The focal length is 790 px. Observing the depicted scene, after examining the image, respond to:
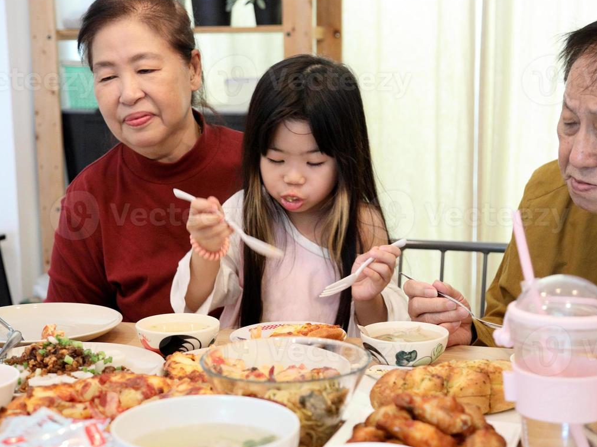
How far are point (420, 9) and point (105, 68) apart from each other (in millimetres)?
1799

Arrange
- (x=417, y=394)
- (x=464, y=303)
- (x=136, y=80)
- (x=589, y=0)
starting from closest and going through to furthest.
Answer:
(x=417, y=394) → (x=464, y=303) → (x=136, y=80) → (x=589, y=0)

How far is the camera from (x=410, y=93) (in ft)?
11.2

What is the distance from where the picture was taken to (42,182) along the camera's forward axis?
3.56 metres

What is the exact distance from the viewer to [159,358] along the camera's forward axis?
1294mm

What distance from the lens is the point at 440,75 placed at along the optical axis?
3.35m

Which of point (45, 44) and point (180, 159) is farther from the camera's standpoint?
point (45, 44)

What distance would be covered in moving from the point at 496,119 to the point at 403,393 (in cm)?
259

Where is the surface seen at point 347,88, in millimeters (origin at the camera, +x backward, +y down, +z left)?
(-1754, -297, -108)

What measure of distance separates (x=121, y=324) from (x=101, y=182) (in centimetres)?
62

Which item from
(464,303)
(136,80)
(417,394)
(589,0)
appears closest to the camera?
(417,394)

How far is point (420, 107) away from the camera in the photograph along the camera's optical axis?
341 centimetres

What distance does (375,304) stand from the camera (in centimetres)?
165

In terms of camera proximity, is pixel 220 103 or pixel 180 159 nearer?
pixel 180 159

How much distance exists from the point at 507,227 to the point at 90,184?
1911mm

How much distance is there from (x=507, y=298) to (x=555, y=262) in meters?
0.13

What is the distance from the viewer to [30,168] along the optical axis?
355 centimetres

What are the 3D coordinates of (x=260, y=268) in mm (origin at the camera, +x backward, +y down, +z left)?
(-1826, 104, 88)

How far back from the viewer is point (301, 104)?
5.43ft

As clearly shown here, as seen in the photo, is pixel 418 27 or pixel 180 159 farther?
pixel 418 27

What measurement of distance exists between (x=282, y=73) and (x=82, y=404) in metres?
0.96

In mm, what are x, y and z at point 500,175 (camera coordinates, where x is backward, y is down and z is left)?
(-3346, -201, -841)

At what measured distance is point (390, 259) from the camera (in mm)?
1437
